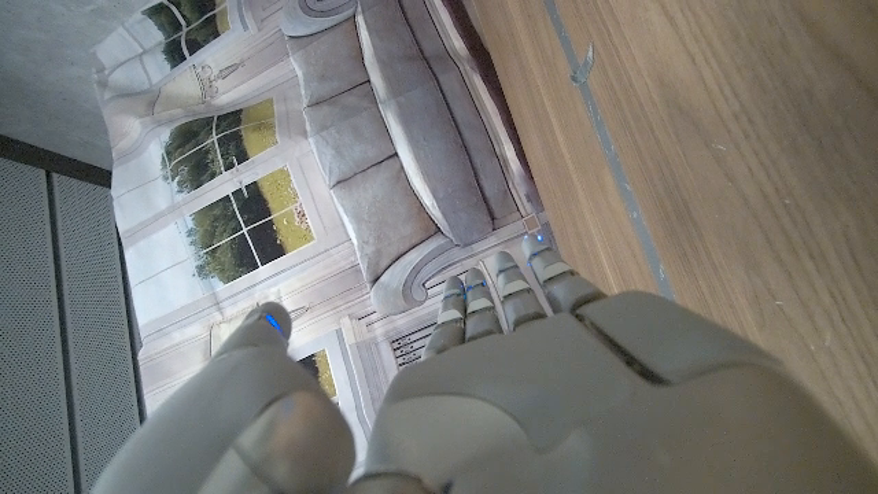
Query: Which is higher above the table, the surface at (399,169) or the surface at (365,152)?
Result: The surface at (365,152).
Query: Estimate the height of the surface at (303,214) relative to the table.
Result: Roughly 453 mm.
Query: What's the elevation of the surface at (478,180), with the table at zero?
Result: Roughly 97 mm.
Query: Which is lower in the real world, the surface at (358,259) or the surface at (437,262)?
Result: The surface at (437,262).
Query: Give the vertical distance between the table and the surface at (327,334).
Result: Roughly 459 mm.
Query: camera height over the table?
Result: Roughly 152 mm.
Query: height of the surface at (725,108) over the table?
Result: Roughly 0 mm.
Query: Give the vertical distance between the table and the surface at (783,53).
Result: Roughly 0 mm.
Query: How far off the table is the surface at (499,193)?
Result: Roughly 67 mm.
